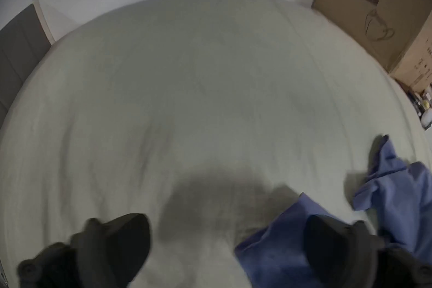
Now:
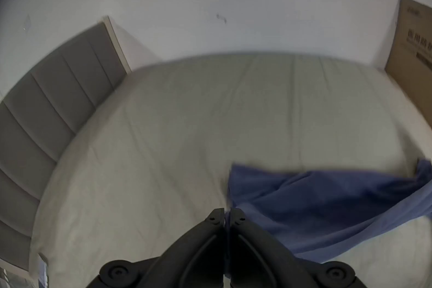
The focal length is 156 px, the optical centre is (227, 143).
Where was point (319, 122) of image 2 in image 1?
[180, 21]
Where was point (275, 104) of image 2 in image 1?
[144, 21]
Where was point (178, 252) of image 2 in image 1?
on the gripper
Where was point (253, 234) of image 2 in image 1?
on the gripper
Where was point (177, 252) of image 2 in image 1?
on the gripper
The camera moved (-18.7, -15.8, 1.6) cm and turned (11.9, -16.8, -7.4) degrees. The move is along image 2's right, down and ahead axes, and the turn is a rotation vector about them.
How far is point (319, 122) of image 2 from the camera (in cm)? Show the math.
Same point in image 1: (180, 21)
Lens distortion: too large to triangulate
Depth ~ 30.2 cm
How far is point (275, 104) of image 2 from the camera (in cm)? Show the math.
Same point in image 1: (144, 21)
Lens distortion: too large to triangulate
Depth ~ 35.1 cm
